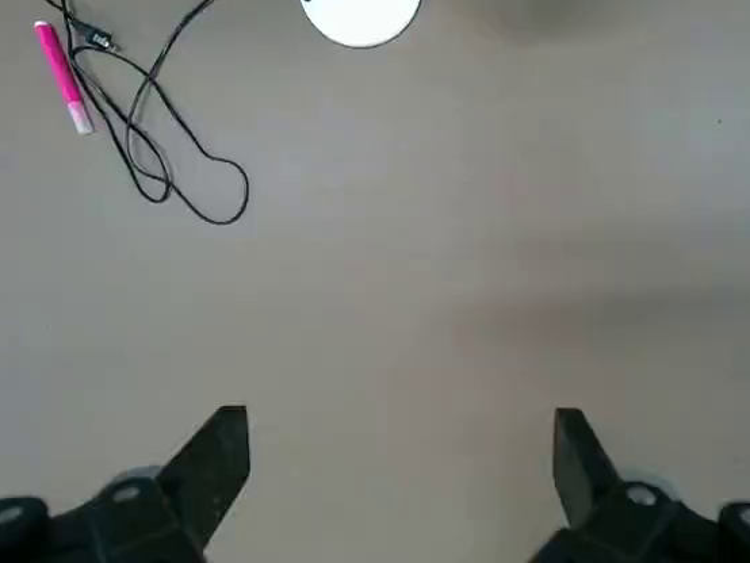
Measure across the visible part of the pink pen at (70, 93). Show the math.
Actual span ~ 13.4 cm
Endpoints: (41, 21), (86, 133)
Apparent span = sqrt((86 - 41)**2 + (133 - 21)**2) = 121 px
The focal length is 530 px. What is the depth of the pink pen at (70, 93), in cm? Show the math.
Distance = focal length * actual span / apparent span = 530 * 13.4 / 121 = 58.7 cm
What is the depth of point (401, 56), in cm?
60.2
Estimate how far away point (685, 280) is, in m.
0.616
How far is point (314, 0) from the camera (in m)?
0.587
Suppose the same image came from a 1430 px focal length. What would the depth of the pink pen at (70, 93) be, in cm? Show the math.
Distance = focal length * actual span / apparent span = 1430 * 13.4 / 121 = 158.4 cm
